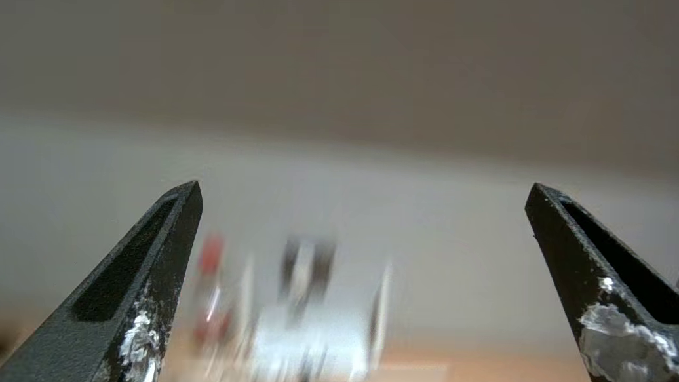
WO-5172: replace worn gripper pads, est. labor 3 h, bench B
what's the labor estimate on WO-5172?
3 h
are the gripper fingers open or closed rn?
Open, wide apart
What's the range from the camera to the blurred router near (x=303, y=345)?
Depth: 740 mm.
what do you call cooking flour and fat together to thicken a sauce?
A roux
Taking the spot at (x=381, y=43) as the reference, how far behind it is the spot at (x=537, y=322) in depth?
by 203 mm
What is the true 3D distance from the spot at (x=537, y=322) to the blurred router near (x=303, y=345)?
Best guess: 481 mm.
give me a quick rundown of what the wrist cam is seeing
Two black gripper fingers with worn, silvery patches come in from the left and right edges. Between them, low in the frame and out of focus, are a whitish object with upright parts and a clear item with red on it. Behind is a plain greyish wall that's darker toward the top.
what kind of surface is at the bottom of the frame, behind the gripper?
It's a blurry tan or light orange surface, probably a tabletop.
Distance of the spot at (x=514, y=126) relative to the spot at (x=315, y=151)?
~329 mm
